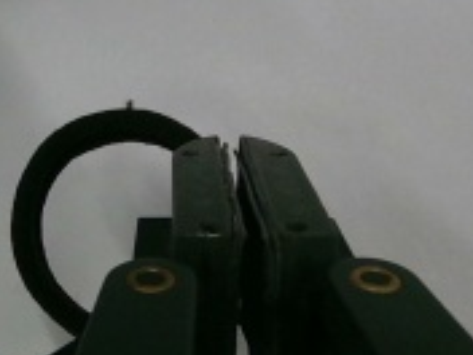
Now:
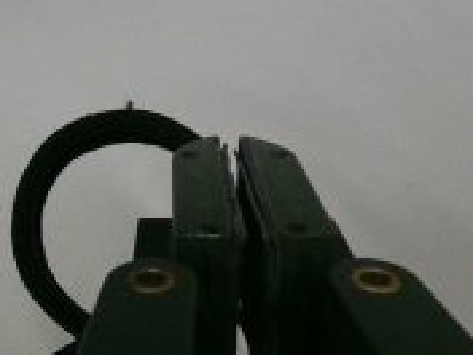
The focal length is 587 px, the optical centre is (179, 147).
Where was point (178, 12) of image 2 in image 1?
[403, 103]
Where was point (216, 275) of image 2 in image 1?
on the gripper
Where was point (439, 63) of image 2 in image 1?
out of view
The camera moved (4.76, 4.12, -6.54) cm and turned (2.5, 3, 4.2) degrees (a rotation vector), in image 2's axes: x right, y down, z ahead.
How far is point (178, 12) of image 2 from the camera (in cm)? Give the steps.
In image 1: (403, 103)
Lens distortion: small
With the camera's turn undone = (403, 103) rotated by (-2.5, -3, -4.2) degrees = (365, 114)
Parallax in x = 365 - 178 = 187 px
Pixels from centre = 365 - 179 = 186 px
Depth = (focal length × move right - pixels from centre × move ahead) / parallax = (587 × 4.76 - 186 × (-6.54)) / 187 = (2794.12 - (-1216.44)) / 187 = 4010.56 / 187 = 21.4 cm
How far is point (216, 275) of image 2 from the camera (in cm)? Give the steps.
In image 1: it moves with the camera, so can't triangulate
Depth by eye ≈ 7.6 cm
